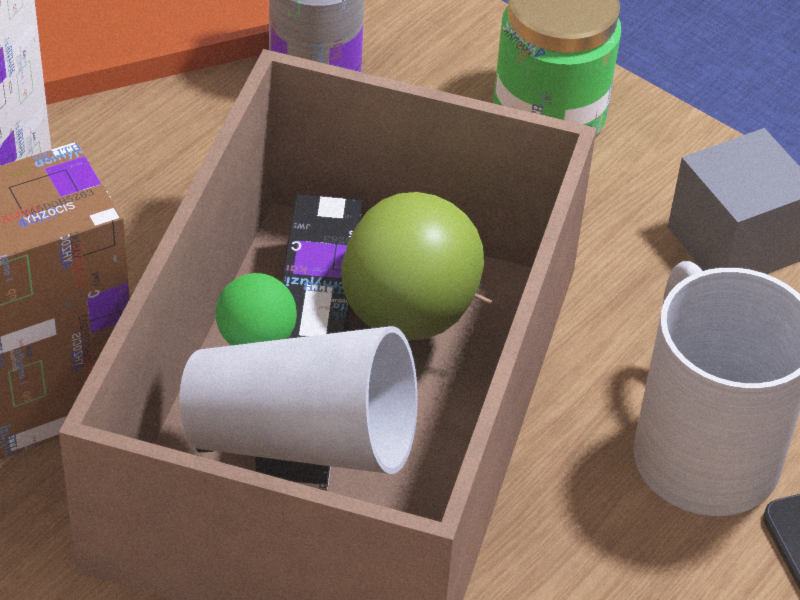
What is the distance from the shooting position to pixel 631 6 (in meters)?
2.544

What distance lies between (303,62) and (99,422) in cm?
27.0

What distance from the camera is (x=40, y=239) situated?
1029 mm

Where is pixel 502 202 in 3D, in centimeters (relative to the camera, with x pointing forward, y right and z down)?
(121.0, 6.1, -5.8)

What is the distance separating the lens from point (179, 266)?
1.100 metres

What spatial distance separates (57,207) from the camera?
1045 mm

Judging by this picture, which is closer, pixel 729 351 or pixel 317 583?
pixel 317 583

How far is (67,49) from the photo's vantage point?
1.356 metres

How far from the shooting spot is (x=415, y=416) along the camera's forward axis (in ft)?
3.478

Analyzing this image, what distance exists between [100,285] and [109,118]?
0.273m

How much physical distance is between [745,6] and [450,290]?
60.38 inches

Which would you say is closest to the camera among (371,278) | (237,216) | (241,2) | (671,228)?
(371,278)

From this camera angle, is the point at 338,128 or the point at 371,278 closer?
the point at 371,278

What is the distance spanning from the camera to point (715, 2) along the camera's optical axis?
8.389 ft

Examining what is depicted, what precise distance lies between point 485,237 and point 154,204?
0.683 ft

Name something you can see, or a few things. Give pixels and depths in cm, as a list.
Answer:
- jar (558, 58): 125.7 cm
- ball (255, 310): 105.8 cm

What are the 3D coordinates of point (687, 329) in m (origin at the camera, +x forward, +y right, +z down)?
(1.127, 0.159, 0.016)

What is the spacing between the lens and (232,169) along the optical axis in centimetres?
115.7
